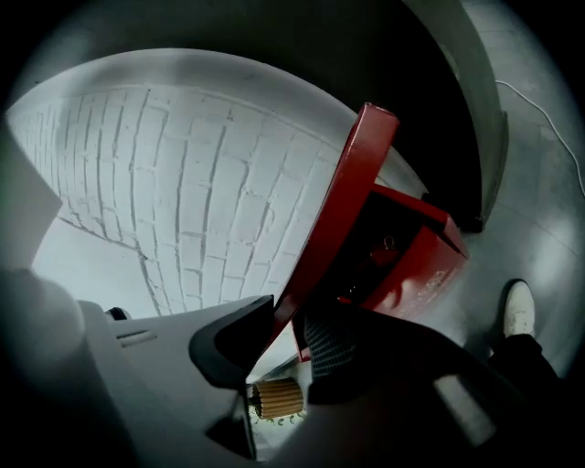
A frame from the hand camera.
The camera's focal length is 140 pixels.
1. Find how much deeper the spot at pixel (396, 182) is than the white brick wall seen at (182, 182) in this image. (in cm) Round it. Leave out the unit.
10
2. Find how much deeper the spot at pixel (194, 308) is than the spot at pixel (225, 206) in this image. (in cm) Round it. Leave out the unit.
13
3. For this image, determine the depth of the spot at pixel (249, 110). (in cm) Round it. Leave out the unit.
19
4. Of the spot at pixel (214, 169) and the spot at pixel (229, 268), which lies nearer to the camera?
spot at pixel (214, 169)
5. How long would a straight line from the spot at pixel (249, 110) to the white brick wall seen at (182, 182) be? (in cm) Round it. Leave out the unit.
19
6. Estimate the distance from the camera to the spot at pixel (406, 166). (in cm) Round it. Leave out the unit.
30
